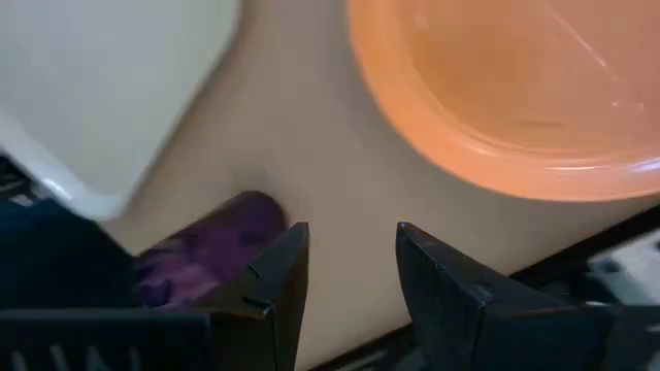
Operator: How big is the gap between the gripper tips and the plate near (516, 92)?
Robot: The plate near (516, 92) lies roughly 193mm from the fingertips.
